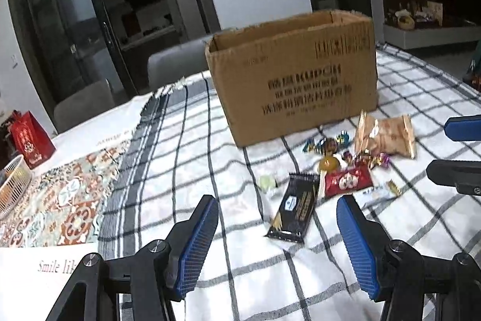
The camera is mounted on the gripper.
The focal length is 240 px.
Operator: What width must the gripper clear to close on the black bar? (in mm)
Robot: 38 mm
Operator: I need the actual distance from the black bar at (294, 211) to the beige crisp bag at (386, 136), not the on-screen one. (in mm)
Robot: 147 mm
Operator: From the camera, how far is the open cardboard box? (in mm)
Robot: 313 mm
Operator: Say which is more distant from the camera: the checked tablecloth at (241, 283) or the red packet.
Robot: The red packet
